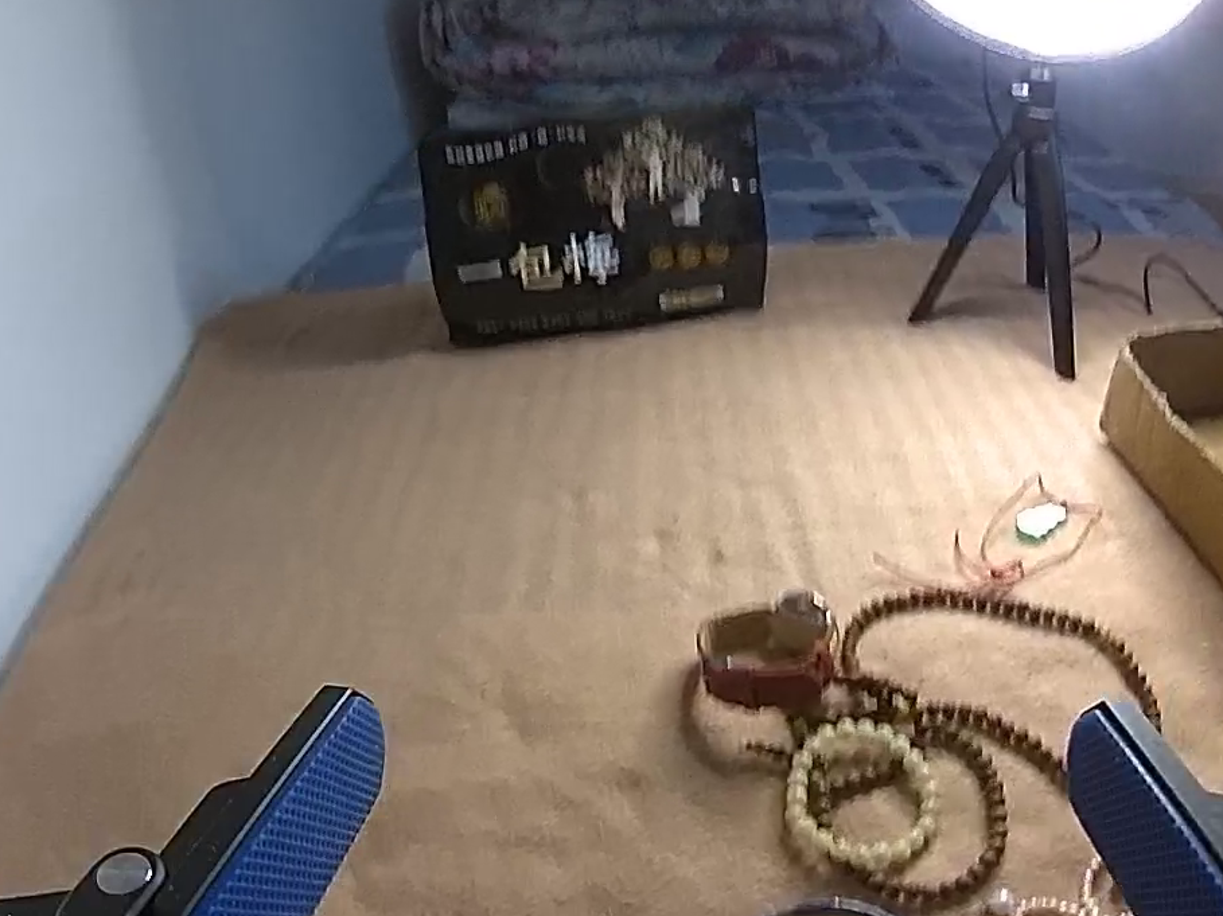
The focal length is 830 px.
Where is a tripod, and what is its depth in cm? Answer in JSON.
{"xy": [1031, 140], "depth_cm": 49.0}
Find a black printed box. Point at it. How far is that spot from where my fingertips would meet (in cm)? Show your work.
Where the fingertips would meet: pixel (714, 680), depth ≈ 13.1 cm
Black printed box: pixel (575, 225), depth ≈ 54.6 cm
Ahead = object depth − fingertip depth = 54.6 − 13.1 = 41.5 cm
Right of the fingertips ≈ -9.6 cm
Down from the fingertips ≈ -19.8 cm
Total distance = √(ahead² + right² + down²) = √(41.5² + (-9.6)² + (-19.8)²) = 47.0 cm
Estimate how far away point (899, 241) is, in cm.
68.7
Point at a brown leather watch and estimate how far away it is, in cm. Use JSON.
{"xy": [776, 669], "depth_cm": 30.5}
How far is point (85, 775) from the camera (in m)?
0.286
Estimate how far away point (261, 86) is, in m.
0.678
